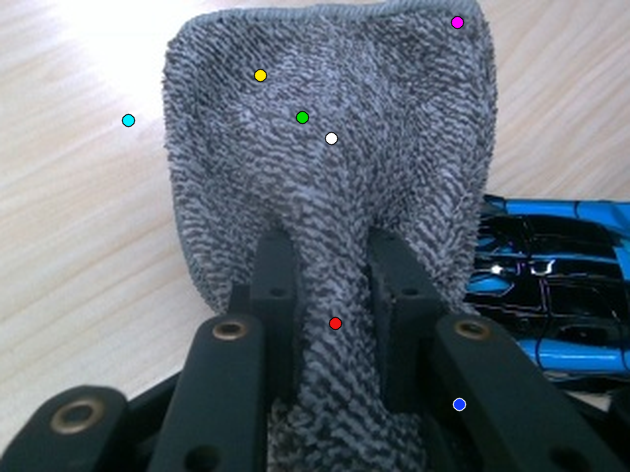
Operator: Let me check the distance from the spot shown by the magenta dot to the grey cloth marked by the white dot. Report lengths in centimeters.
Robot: 4.5 centimeters
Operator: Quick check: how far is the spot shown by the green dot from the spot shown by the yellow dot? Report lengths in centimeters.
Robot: 2.1 centimeters
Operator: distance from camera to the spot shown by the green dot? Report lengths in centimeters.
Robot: 9.9 centimeters
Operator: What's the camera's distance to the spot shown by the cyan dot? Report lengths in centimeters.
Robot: 20.2 centimeters
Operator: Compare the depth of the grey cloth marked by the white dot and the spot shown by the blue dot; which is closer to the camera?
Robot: the spot shown by the blue dot
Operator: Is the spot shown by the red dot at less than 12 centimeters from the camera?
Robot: yes
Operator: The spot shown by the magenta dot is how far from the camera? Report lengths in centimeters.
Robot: 10.7 centimeters
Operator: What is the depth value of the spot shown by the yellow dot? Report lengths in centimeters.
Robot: 11.0 centimeters
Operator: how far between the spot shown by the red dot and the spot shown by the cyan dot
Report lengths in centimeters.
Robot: 17.1 centimeters
